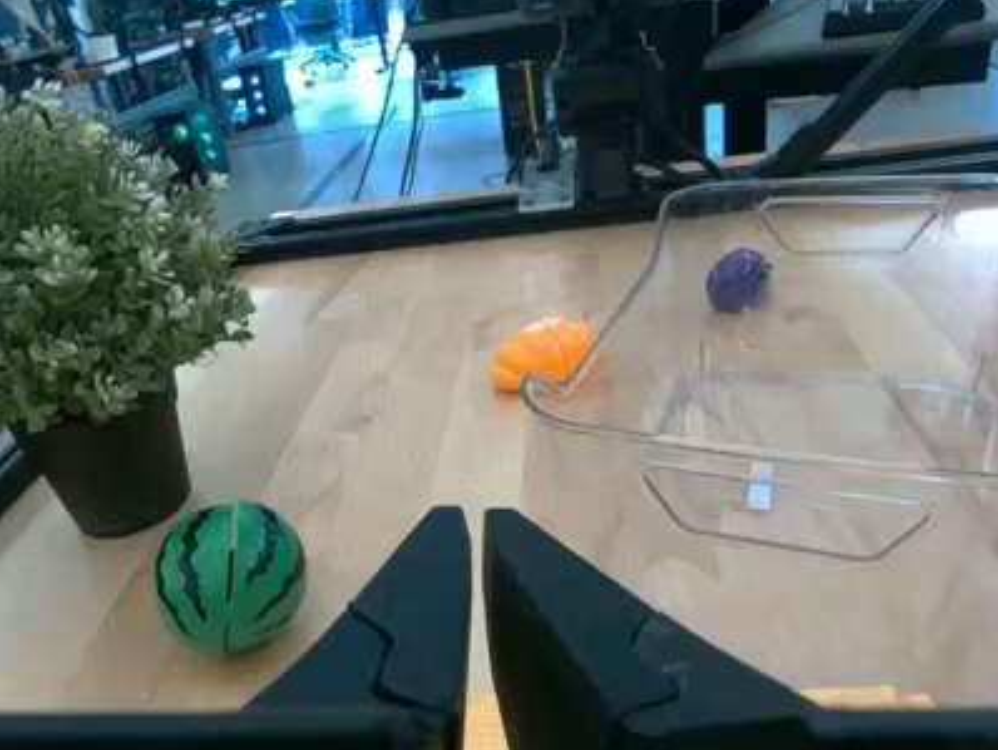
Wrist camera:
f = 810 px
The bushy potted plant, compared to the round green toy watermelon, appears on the left side in the image.
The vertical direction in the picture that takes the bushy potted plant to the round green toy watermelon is down.
